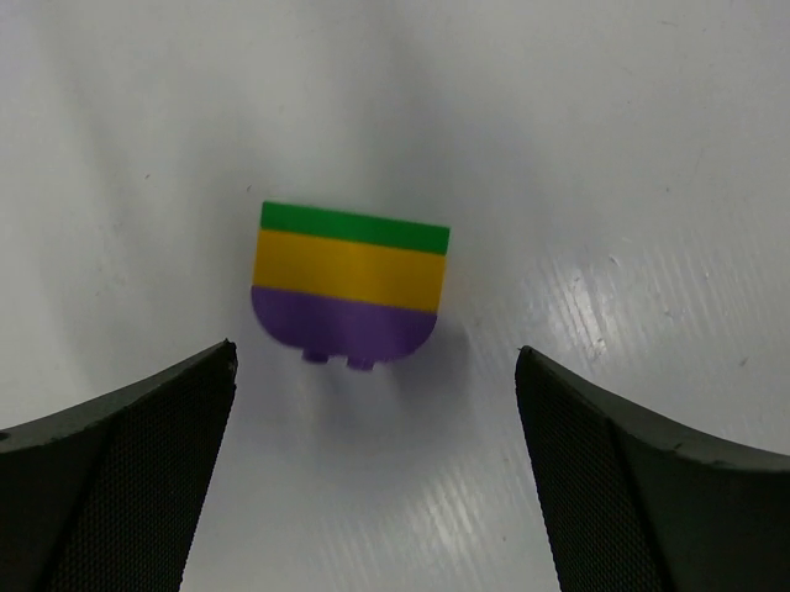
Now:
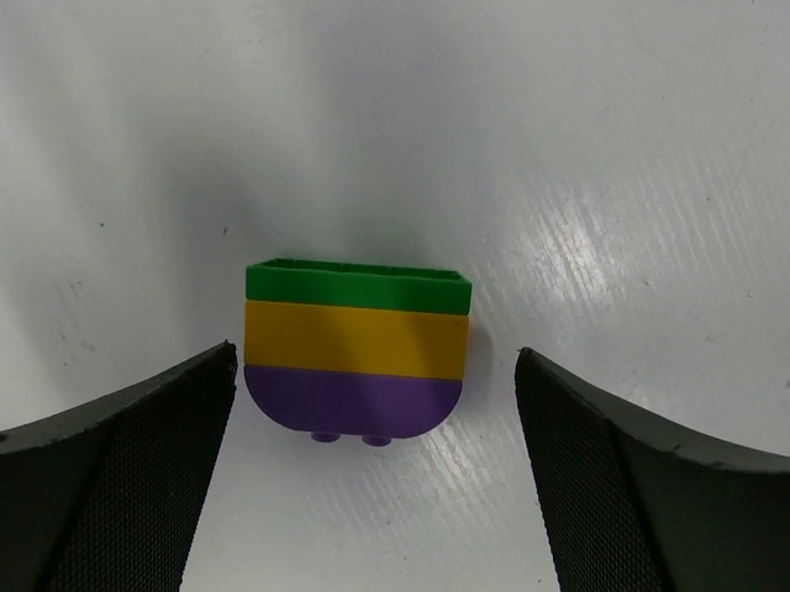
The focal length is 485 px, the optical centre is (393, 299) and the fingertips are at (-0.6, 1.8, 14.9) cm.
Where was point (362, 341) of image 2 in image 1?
[354, 271]
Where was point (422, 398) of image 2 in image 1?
[403, 326]
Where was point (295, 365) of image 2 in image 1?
[295, 288]
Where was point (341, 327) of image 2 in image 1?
[337, 258]
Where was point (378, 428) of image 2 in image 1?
[362, 350]
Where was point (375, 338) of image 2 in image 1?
[366, 269]
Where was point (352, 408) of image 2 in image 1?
[341, 331]
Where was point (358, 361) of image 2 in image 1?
[349, 289]
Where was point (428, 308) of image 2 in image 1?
[414, 247]
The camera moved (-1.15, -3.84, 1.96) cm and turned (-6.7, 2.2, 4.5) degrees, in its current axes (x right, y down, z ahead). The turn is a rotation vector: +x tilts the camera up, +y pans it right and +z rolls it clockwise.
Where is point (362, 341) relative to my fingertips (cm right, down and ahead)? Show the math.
Same point in image 1: (354, 271)
Lens distortion: small
Without the rotation = (354, 271) rotated by (6.7, -2.2, -4.5) degrees = (330, 217)
Shift in y = 217 - 341 = -124 px
Pixels from centre = 217 - 299 = -82 px
Depth = (focal length · move down - pixels from centre · move ahead) / shift = (485 · (-3.84) - (-82) · 1.96) / (-124) = (-1862.4 - (-160.72)) / (-124) = -1701.68 / (-124) = 13.7 cm
Right of the camera = (x - centre x) · depth / focal length = (362 - 393) · 13.7 / 485 = -0.9 cm
Down from the camera = (y - centre y) · depth / focal length = (341 - 299) · 13.7 / 485 = 1.2 cm
From the fingertips = (right, down, depth) - fingertips = (-0.9, 1.2, 13.7) - (-0.6, 1.8, 14.9) = (-0.3, -0.6, -1.2) cm
Between the fingers? maybe
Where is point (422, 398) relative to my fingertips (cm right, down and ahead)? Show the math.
Same point in image 1: (403, 326)
Lens distortion: small
Without the rotation = (403, 326) rotated by (6.7, -2.2, -4.5) degrees = (384, 269)
Shift in y = 269 - 398 = -129 px
Pixels from centre = 269 - 299 = -30 px
Depth = (focal length · move down - pixels from centre · move ahead) / shift = (485 · (-3.84) - (-30) · 1.96) / (-129) = (-1862.4 - (-58.8)) / (-129) = -1803.6 / (-129) = 14.0 cm
Right of the camera = (x - centre x) · depth / focal length = (422 - 393) · 14.0 / 485 = 0.8 cm
Down from the camera = (y - centre y) · depth / focal length = (398 - 299) · 14.0 / 485 = 2.9 cm
From the fingertips = (right, down, depth) - fingertips = (0.8, 2.9, 14.0) - (-0.6, 1.8, 14.9) = (1.4, 1.1, -0.9) cm
Between the fingers? yes
